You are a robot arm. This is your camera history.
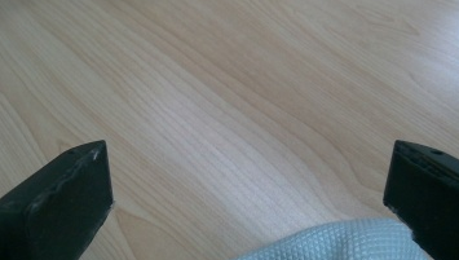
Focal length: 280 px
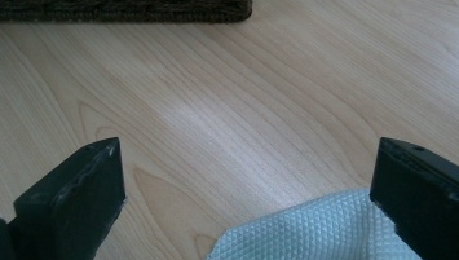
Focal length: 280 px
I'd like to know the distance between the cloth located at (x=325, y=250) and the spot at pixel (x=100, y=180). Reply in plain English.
Straight-line distance, the cloth located at (x=325, y=250) to the spot at pixel (x=100, y=180): 10.2 cm.
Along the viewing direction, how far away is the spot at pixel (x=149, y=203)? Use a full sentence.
Along the camera's viewing axis, the spot at pixel (x=149, y=203) is 16.5 cm out.
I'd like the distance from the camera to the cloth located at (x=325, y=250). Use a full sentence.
The cloth located at (x=325, y=250) has a depth from the camera of 12.7 cm.
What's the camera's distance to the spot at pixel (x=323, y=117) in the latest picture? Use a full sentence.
The camera is separated from the spot at pixel (x=323, y=117) in the latest picture by 19.1 cm.
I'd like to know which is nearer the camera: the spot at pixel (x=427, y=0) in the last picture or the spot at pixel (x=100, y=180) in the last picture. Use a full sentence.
Of the spot at pixel (x=427, y=0) in the last picture and the spot at pixel (x=100, y=180) in the last picture, the one in front from the camera's view is the spot at pixel (x=100, y=180) in the last picture.
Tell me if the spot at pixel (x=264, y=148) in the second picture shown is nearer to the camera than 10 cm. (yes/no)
No.
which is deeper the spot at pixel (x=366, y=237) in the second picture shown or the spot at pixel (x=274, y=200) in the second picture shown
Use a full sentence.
Given the spot at pixel (x=366, y=237) in the second picture shown and the spot at pixel (x=274, y=200) in the second picture shown, the farther one from the lens is the spot at pixel (x=274, y=200) in the second picture shown.
